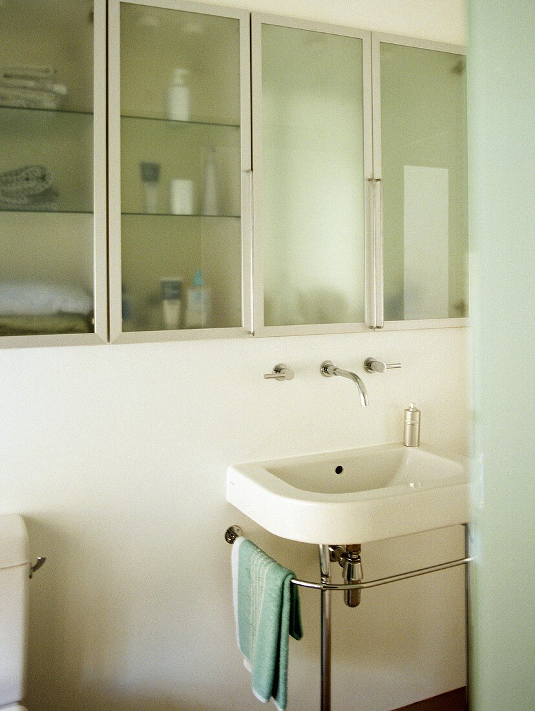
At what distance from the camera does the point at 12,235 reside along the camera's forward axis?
1.50 meters

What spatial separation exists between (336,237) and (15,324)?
925 mm

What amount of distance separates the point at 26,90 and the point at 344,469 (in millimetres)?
1305

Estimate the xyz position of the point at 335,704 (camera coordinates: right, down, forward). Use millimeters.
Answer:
(213, 1102, 2031)

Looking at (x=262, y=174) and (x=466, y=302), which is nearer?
(x=262, y=174)

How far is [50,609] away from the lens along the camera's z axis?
64.0 inches

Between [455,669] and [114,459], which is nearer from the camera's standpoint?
[114,459]

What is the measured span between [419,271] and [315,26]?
30.3 inches

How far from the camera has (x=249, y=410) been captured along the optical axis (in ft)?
6.05

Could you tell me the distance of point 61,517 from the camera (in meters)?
1.63

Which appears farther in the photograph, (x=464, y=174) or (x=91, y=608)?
(x=464, y=174)

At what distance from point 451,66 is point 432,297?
0.72 meters

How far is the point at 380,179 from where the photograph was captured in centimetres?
191

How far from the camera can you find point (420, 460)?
194 centimetres

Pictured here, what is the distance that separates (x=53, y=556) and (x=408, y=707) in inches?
52.3

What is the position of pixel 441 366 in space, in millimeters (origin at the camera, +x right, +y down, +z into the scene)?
(576, 35, 2131)

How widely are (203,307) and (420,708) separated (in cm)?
155

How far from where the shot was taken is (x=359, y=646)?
206 centimetres

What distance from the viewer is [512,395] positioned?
202mm

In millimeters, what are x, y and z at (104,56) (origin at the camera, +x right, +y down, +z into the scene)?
(-389, -712, 1534)

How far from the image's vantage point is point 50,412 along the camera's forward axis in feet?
5.26
